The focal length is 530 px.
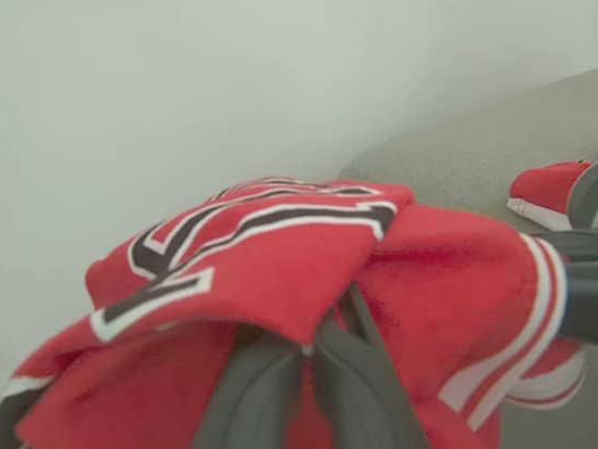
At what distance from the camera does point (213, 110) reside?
71.8 centimetres

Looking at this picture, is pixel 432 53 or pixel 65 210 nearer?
pixel 65 210

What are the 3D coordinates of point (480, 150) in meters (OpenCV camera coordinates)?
(0.210, -0.086, 0.602)

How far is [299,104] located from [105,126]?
29.5 centimetres

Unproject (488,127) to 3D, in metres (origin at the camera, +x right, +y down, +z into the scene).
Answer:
(0.239, -0.122, 0.656)

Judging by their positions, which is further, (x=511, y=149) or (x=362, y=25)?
(x=362, y=25)

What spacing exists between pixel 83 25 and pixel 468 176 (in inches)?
17.70

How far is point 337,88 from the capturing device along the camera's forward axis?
0.838 m

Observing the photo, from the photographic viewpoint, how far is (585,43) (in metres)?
1.299

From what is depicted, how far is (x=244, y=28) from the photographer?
2.262 ft

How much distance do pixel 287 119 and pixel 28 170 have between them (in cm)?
36.6

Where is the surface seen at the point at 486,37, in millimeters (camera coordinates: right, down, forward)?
(375, -372, 1020)

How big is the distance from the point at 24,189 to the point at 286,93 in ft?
1.226

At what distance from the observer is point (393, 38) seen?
0.865m

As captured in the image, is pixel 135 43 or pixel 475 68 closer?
pixel 135 43

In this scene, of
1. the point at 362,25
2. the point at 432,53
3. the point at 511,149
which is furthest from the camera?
the point at 432,53

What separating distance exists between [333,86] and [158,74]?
293 mm

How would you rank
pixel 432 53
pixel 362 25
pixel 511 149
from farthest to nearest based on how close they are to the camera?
pixel 432 53, pixel 362 25, pixel 511 149

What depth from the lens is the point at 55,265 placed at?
0.675 m

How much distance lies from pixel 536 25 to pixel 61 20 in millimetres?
986

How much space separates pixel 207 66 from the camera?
2.238ft

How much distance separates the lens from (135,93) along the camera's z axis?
0.641m

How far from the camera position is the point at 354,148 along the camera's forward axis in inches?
36.07
